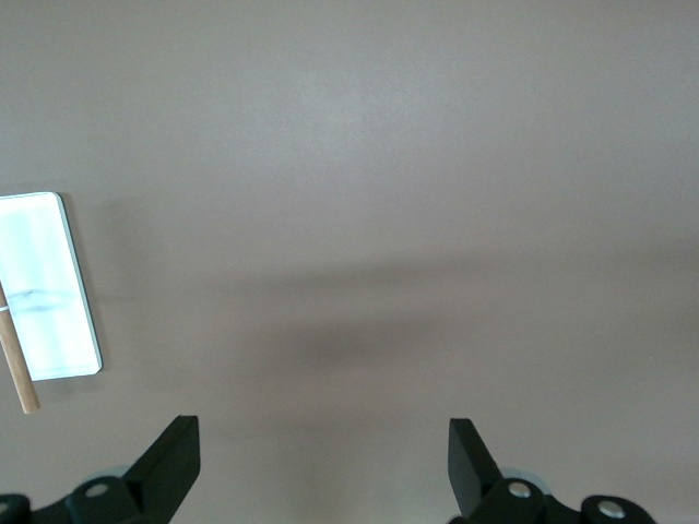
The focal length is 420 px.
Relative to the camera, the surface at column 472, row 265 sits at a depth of 21 inches.
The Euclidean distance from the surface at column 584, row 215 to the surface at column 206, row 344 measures 20 inches.
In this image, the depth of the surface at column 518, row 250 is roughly 21 inches.
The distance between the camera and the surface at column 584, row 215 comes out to 20 inches.
